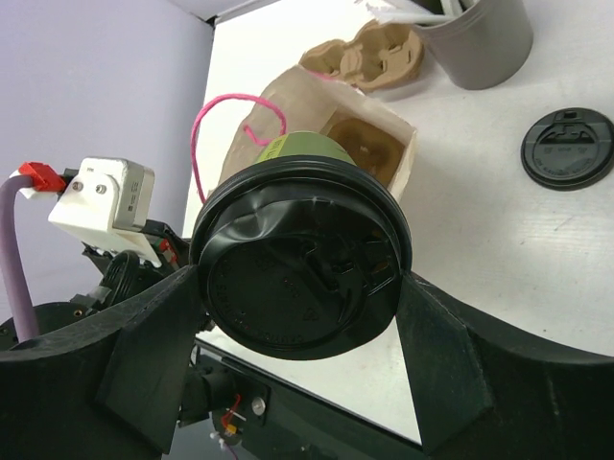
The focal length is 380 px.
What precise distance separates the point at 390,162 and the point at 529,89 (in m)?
0.182

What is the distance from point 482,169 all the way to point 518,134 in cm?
5.6

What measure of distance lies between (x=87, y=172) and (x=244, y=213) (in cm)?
14.9

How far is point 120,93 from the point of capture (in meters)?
0.789

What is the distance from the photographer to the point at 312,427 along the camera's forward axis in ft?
1.903

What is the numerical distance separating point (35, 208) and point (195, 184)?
306 millimetres

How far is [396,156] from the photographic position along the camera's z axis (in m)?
0.508

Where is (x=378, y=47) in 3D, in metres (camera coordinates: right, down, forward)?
(0.110, -0.272, 0.563)

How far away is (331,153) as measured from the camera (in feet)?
0.534

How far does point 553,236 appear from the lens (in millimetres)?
414

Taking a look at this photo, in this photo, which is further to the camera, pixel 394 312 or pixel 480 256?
pixel 480 256

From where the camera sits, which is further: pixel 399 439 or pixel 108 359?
pixel 399 439

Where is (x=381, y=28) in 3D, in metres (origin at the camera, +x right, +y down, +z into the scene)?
(0.109, -0.286, 0.534)

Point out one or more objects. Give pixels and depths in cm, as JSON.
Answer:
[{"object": "green cup", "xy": [305, 146], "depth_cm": 17.1}]

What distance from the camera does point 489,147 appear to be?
468 mm

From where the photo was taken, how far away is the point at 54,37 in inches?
27.07

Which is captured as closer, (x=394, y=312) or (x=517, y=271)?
(x=394, y=312)

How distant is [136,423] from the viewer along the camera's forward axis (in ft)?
0.288
